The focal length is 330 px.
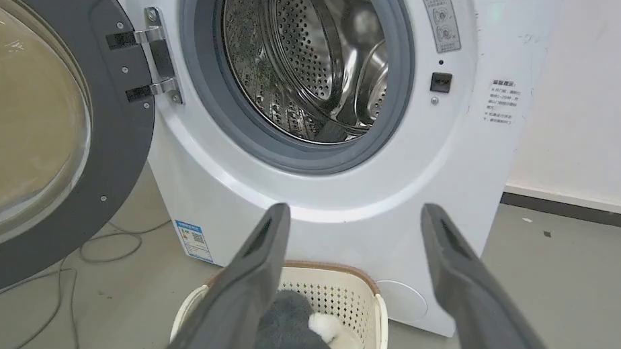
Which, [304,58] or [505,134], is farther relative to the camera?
[304,58]

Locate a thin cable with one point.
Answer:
(76, 331)

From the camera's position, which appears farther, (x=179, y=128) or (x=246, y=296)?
(x=179, y=128)

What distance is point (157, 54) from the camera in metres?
0.53

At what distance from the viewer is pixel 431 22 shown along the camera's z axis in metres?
0.35

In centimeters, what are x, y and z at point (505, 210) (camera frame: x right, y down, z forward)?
(57.2, 10.4, 90.0)

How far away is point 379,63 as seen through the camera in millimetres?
761

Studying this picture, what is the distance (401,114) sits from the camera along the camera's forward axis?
1.372ft

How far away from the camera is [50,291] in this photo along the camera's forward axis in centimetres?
78.7

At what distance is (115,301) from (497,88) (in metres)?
0.83

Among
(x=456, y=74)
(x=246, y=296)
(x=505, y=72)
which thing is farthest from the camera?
(x=456, y=74)

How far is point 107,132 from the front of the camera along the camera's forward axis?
0.49 metres

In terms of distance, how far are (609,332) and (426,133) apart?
60.1 cm

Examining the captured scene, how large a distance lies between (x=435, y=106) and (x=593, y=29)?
1.882 feet

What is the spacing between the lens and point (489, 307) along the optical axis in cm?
6.7

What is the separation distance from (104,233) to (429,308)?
0.88 metres

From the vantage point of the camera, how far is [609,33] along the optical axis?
63.6 cm

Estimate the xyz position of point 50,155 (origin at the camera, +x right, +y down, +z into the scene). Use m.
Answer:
(-0.323, -0.023, 0.443)
